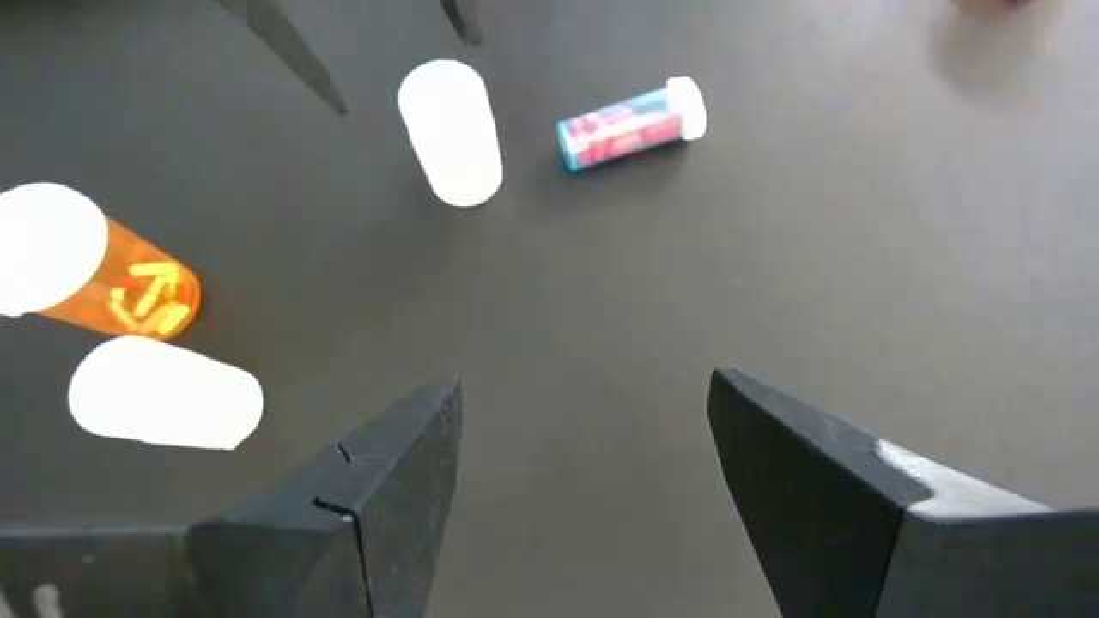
### Is the white bottle at 163,395 more than 6 centimetres in width?
(a) No
(b) Yes
(a)

### Guess how far the white bottle at 163,395 is from the lens.
(a) 36 centimetres
(b) 25 centimetres
(c) 18 centimetres
(c)

### Tell me the distance from the camera to the orange bottle at 103,273.
(a) 33 centimetres
(b) 19 centimetres
(b)

